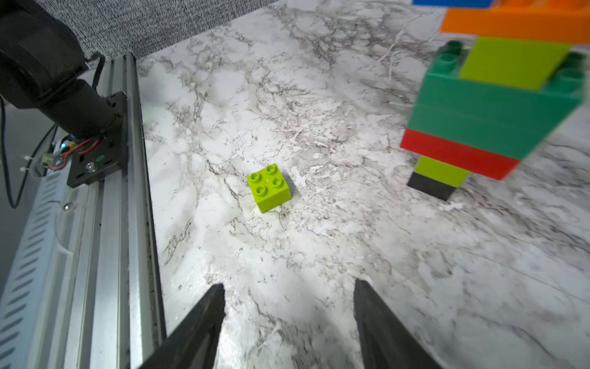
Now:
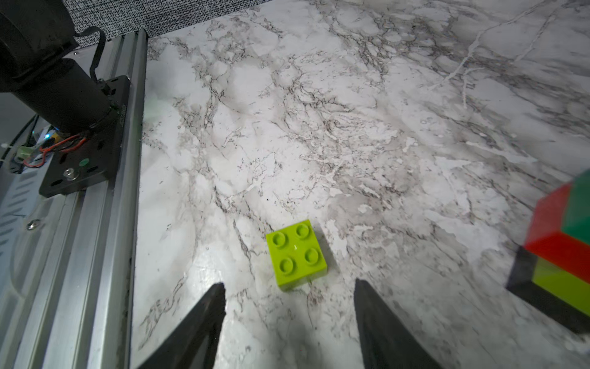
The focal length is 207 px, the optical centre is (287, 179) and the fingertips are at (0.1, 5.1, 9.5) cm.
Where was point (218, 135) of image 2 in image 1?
[206, 125]
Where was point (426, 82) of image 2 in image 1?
[363, 65]
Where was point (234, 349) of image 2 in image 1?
[231, 251]
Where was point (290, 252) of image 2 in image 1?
[263, 183]
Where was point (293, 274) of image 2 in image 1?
[265, 194]
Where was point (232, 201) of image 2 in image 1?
[222, 166]
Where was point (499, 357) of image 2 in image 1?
[399, 221]
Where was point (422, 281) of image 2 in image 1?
[354, 191]
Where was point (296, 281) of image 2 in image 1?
[270, 203]
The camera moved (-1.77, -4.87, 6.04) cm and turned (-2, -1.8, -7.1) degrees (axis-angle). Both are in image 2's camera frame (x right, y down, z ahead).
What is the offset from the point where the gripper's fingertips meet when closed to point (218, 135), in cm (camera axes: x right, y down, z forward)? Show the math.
Same point in image 1: (206, 125)
Lens distortion: small
With the camera's turn undone = (206, 125) rotated by (2, 1.8, 7.1) degrees = (220, 109)
Parallax in y = 109 - 135 = -26 px
Pixels from centre = 109 - 179 = -70 px
Depth = (focal length * move down - pixels from centre * move ahead) / parallax = (207 * (-4.87) - (-70) * 6.04) / (-26) = (-1008.09 - (-422.8)) / (-26) = -585.29 / (-26) = 22.5 cm
Right of the camera ~ -7.6 cm
Down from the camera ~ -4.4 cm
From the fingertips = (right, down, depth) - fingertips = (-7.6, -4.4, 22.5) - (0.1, 5.1, 9.5) = (-7.7, -9.5, 13.0) cm
Between the fingers? no
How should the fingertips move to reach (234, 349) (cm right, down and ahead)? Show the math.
Same point in image 1: (231, 251)
Lens distortion: small
With the camera's turn undone = (231, 251) rotated by (2, 1.8, 7.1) degrees = (231, 236)
Parallax in y = 236 - 349 = -113 px
Pixels from centre = 236 - 179 = 57 px
Depth = (focal length * move down - pixels from centre * move ahead) / parallax = (207 * (-4.87) - 57 * 6.04) / (-113) = (-1008.09 - 344.28) / (-113) = -1352.37 / (-113) = 12.0 cm
Right of the camera ~ -3.1 cm
Down from the camera ~ 9.3 cm
From the fingertips = (right, down, depth) - fingertips = (-3.1, 9.3, 12.0) - (0.1, 5.1, 9.5) = (-3.2, 4.2, 2.5) cm
Between the fingers? no
